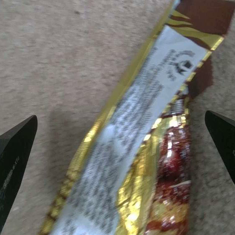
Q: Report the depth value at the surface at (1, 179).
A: About 0.082 metres
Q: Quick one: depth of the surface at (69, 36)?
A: About 0.150 metres
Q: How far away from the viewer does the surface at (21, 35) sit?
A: About 0.152 metres
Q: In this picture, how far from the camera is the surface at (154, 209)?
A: About 0.119 metres
